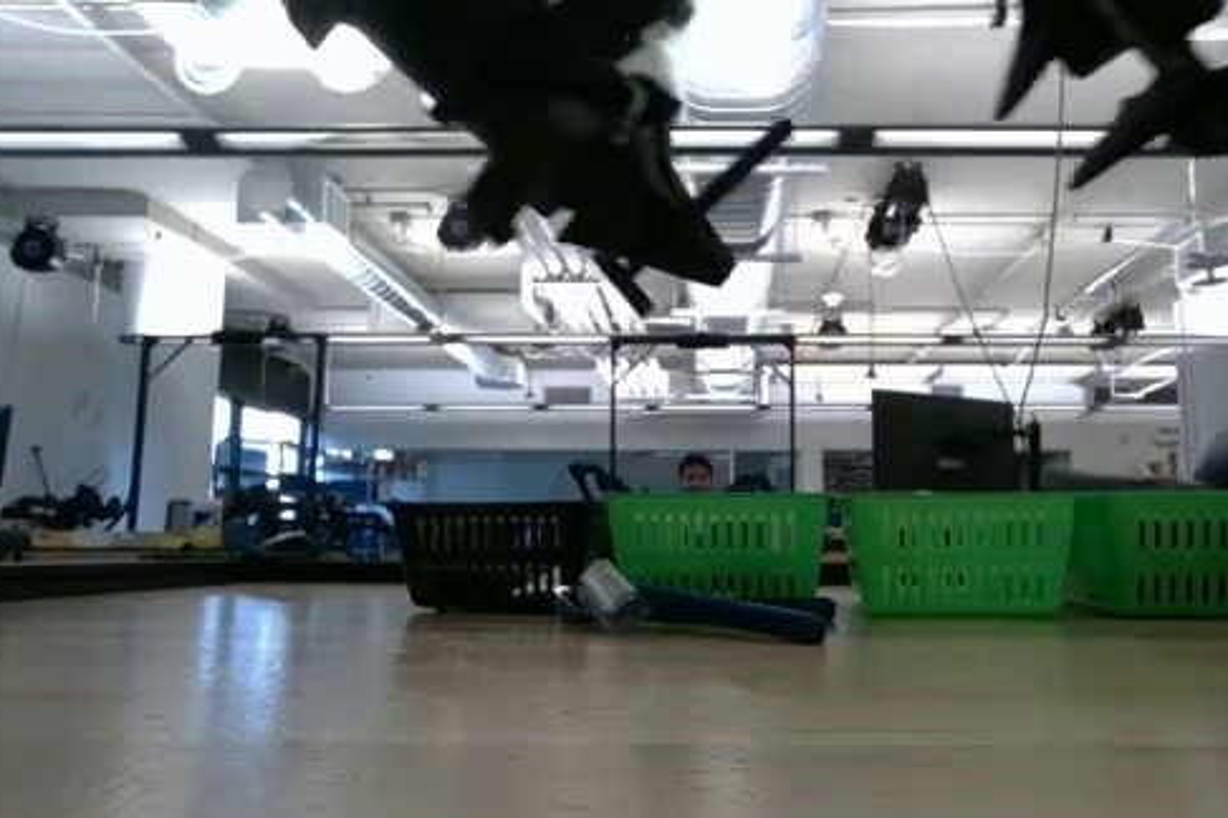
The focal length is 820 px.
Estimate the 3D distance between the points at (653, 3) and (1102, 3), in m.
0.25
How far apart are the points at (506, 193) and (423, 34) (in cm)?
10.0
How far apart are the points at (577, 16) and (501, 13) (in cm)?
3.2
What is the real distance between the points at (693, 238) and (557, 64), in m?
0.09
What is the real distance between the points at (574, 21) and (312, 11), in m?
0.12
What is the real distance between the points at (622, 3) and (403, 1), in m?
0.09
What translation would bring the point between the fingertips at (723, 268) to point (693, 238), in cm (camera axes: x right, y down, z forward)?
-1.4, -1.0, -1.7
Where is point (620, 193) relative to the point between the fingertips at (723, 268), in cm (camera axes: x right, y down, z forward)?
-4.6, -2.8, -2.5
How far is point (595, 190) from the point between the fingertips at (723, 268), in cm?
7.4
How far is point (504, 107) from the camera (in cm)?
28.6
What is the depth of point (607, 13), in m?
0.33
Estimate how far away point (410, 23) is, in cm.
33.7
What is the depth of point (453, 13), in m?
0.34
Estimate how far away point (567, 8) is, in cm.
33.0
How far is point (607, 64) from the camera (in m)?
0.38
